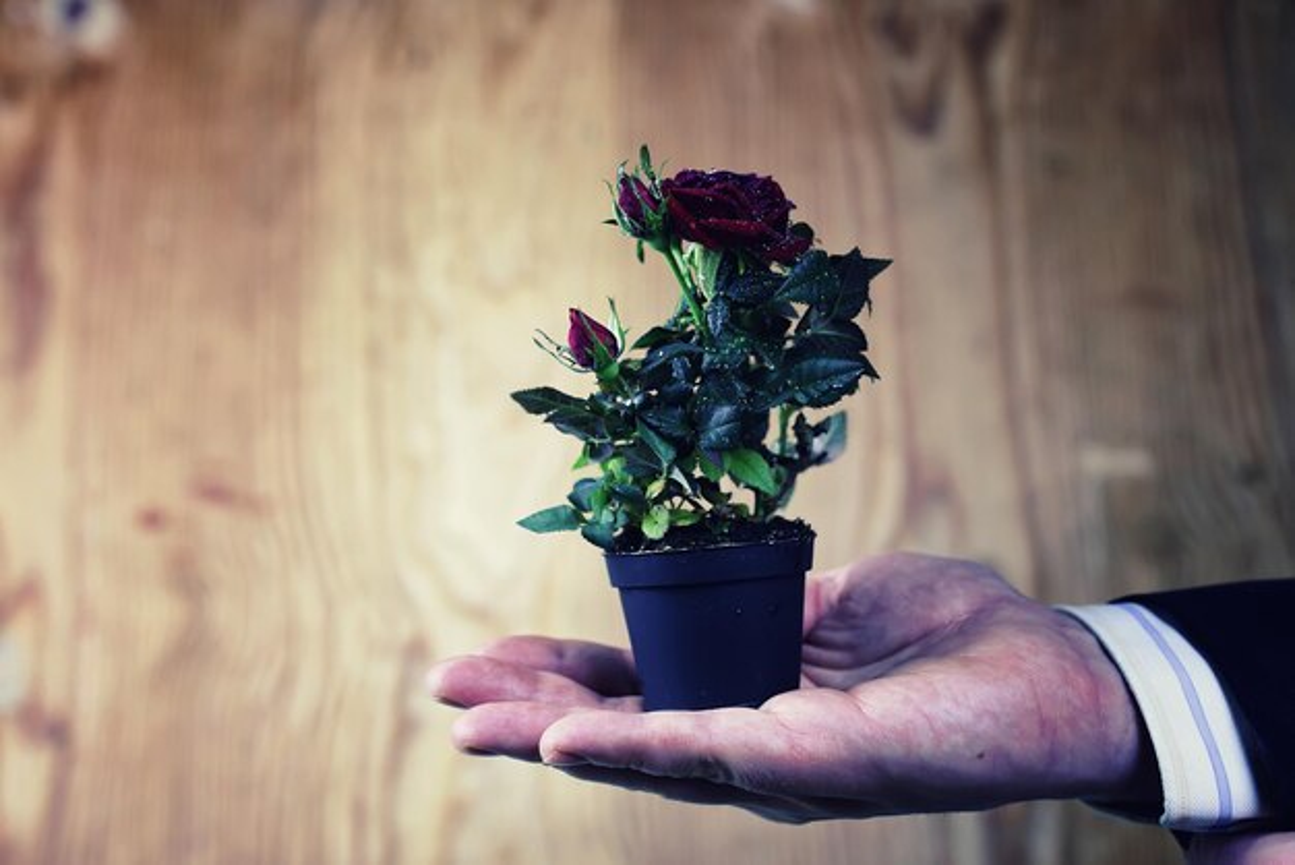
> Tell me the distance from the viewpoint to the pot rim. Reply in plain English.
The distance between the lens and the pot rim is 20.9in.
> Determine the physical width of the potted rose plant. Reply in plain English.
The width of the potted rose plant is 3.6in.
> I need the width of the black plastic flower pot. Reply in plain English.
Edge to edge, the black plastic flower pot spans 1.9in.
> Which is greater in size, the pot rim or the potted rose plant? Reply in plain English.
Going by longest dimension, the larger of the pot rim and the potted rose plant is the potted rose plant.
